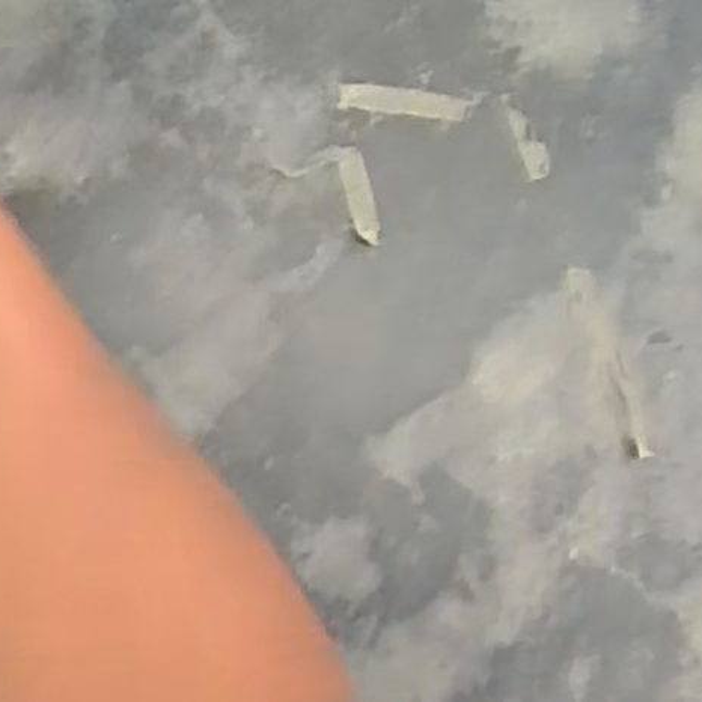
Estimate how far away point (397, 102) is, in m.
0.63
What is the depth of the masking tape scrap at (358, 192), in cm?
62.3
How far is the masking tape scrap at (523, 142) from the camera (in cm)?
63.8
